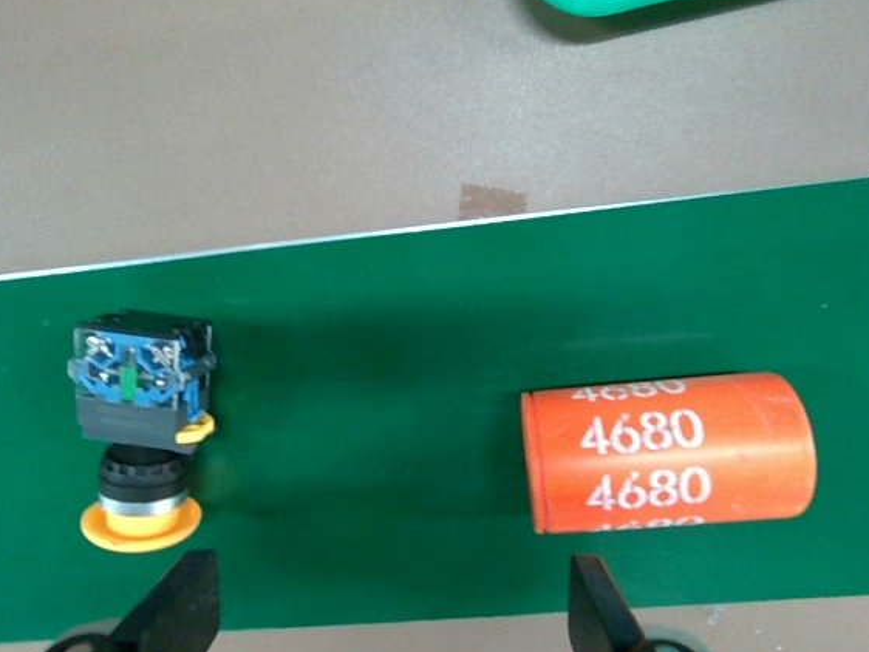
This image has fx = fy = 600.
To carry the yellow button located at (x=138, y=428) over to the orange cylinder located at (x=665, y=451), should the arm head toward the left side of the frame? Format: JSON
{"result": "no"}

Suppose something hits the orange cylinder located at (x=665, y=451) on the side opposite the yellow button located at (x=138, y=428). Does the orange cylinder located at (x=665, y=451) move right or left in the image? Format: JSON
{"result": "left"}

